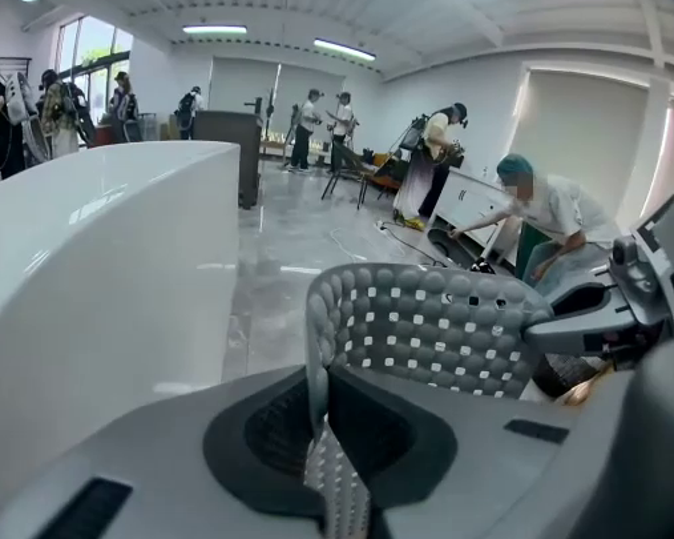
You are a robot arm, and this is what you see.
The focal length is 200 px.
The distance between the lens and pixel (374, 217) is 2.11 m.
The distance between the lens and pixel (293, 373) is 0.09 m.
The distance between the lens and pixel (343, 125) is 3.30 m.
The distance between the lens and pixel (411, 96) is 3.29 m.
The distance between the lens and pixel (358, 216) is 2.01 m.
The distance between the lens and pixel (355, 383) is 0.09 m.
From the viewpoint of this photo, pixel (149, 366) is 0.16 m away.
